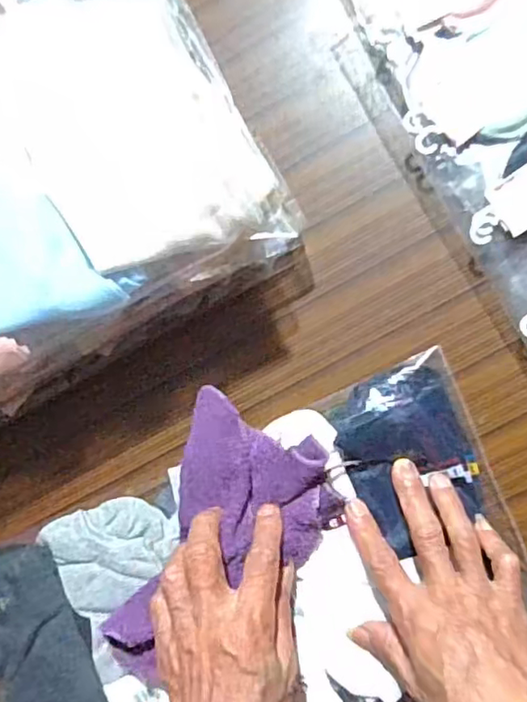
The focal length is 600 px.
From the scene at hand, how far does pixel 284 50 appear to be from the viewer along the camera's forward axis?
47.0cm

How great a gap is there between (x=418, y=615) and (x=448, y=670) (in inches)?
1.43

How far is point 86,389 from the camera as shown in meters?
0.504

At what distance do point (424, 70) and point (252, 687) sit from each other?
1.405 ft

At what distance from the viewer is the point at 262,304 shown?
0.476 m

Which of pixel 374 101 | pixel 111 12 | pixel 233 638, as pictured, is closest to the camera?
pixel 233 638

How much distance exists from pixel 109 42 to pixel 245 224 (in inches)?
6.20

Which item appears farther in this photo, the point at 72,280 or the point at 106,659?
the point at 106,659

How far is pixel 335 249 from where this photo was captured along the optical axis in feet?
1.539

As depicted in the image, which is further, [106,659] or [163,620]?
[106,659]

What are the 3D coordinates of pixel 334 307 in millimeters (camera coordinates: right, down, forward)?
(58, -34, 470)

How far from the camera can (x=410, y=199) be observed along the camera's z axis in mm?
455

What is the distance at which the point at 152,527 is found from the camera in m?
0.470

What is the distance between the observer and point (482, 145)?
41.7 cm

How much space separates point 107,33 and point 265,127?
0.407 feet

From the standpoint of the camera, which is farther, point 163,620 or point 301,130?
point 301,130

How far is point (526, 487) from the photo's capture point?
1.427ft

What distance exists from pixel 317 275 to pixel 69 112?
7.98 inches

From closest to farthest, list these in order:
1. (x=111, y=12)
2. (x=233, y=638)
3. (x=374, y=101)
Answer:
(x=233, y=638), (x=111, y=12), (x=374, y=101)

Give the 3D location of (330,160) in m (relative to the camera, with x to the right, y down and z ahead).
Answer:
(0.054, -0.149, 0.467)

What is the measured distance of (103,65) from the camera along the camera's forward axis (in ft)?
1.340

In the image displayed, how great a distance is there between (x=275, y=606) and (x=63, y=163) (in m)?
0.313

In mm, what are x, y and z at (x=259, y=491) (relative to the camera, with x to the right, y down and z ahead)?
(0, 103, 439)
